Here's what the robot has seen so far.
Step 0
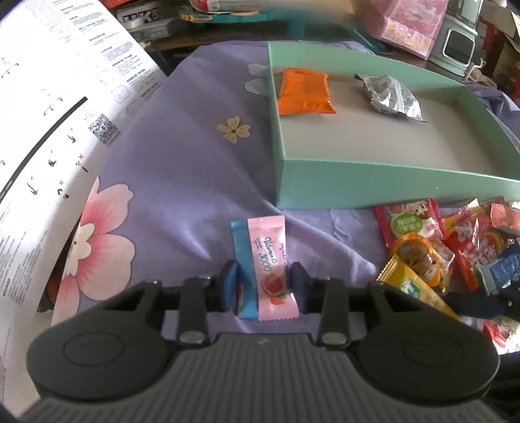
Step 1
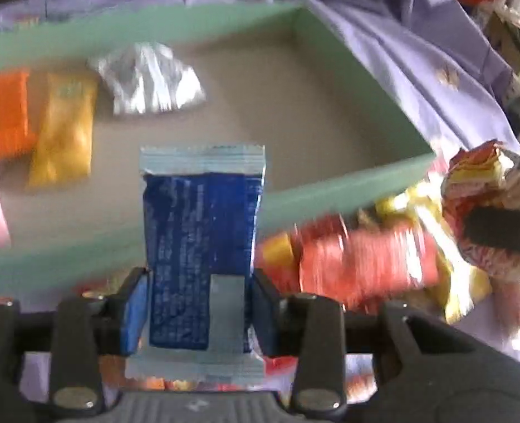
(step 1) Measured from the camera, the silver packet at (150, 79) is 13.5 in away.
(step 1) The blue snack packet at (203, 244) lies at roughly 5.5 in from the camera.
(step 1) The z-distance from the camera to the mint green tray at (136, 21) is 14.2 in.
